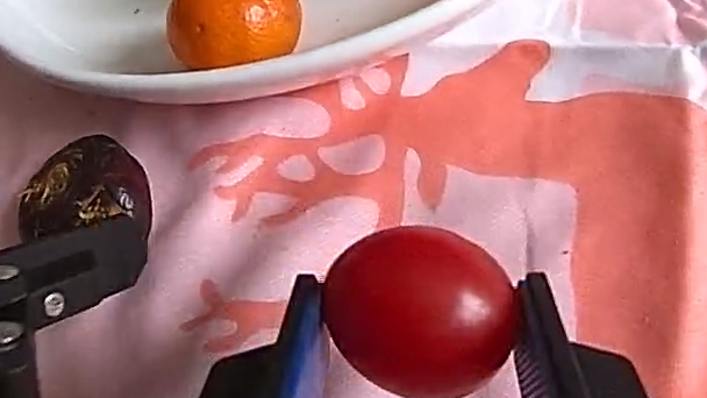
**Question:** To reach the white plate @ column 77, row 8, which vertical direction in the picture must the shiny smooth red tomato @ column 420, row 308 travel?
**Answer:** up

**Question:** in the frame, does the white plate @ column 77, row 8 sit left or right of the shiny smooth red tomato @ column 420, row 308?
**Answer:** left

**Question:** Is a gripper opening of 2 centimeters too small to fit around the shiny smooth red tomato @ column 420, row 308? True or false?
**Answer:** true

**Question:** The white plate @ column 77, row 8 is the goal; which way does the shiny smooth red tomato @ column 420, row 308 move relative to the camera: farther or closer?
**Answer:** farther

